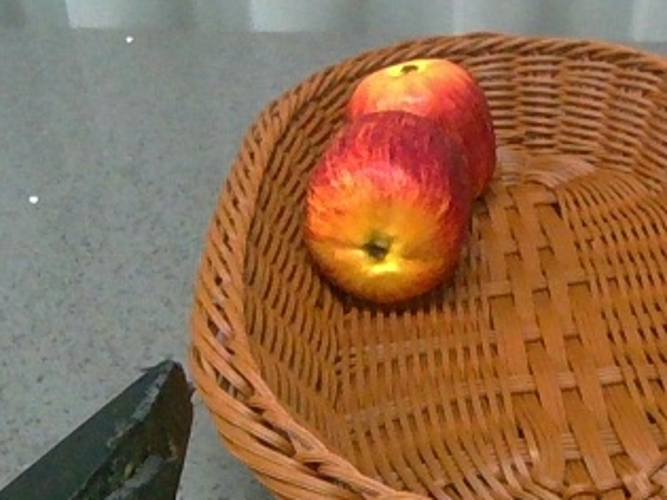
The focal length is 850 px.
distance camera to pixel (77,416): 32.3 centimetres
distance camera to pixel (189,293): 38.1 centimetres
distance camera to pixel (555,164): 43.0 centimetres
distance camera to pixel (310,32): 66.3 centimetres
